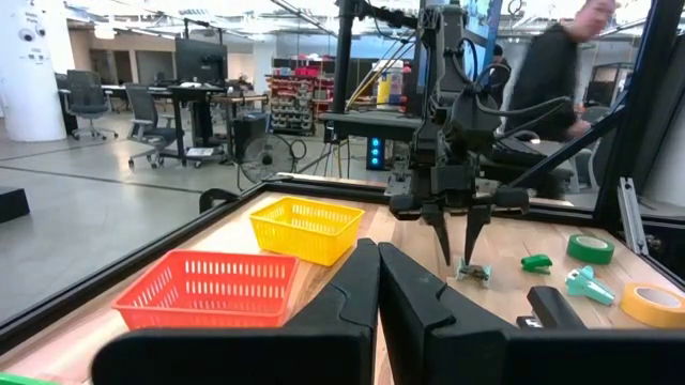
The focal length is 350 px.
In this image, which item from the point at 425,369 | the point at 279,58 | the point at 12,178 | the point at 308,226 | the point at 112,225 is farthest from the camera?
the point at 279,58

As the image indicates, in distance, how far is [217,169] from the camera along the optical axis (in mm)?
3536

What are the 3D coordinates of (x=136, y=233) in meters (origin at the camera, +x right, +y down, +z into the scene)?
(-1.366, 0.245, 2.249)

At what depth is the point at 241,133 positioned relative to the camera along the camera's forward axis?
12.048 ft

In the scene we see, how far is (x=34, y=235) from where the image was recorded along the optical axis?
221.5 centimetres

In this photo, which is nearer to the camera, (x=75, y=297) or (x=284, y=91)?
(x=75, y=297)

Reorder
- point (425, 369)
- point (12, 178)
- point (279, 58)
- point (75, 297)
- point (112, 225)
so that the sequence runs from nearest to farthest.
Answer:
1. point (425, 369)
2. point (75, 297)
3. point (112, 225)
4. point (12, 178)
5. point (279, 58)

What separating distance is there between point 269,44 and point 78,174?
2574 millimetres

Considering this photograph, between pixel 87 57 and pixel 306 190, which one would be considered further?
pixel 87 57

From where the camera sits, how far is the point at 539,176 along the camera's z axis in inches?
30.12

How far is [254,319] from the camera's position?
0.338 metres

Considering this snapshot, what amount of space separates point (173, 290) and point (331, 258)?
21.4 centimetres

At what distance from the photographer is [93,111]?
3.903 meters

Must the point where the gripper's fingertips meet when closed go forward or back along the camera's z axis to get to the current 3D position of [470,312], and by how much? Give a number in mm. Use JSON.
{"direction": "back", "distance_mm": 47}

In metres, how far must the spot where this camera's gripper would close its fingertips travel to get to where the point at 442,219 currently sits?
0.417

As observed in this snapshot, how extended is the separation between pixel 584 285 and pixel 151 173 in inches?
145.61

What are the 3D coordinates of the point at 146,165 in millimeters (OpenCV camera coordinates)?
(-2122, -330, 3664)

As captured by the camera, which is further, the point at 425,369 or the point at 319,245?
the point at 319,245

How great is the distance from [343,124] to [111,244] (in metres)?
2.122

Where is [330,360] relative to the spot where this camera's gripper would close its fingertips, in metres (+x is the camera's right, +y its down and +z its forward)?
(-0.012, -0.002, -0.074)

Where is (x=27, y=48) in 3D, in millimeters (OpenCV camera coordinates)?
(-3377, -1567, 3648)

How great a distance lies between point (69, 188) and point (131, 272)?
10.799 feet

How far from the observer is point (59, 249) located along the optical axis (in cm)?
206.8

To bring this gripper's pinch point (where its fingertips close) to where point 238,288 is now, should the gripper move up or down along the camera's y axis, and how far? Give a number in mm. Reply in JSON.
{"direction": "down", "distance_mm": 92}

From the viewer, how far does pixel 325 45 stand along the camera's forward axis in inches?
168.89

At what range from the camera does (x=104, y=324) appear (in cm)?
38.8

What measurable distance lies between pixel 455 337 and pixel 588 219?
2.786ft
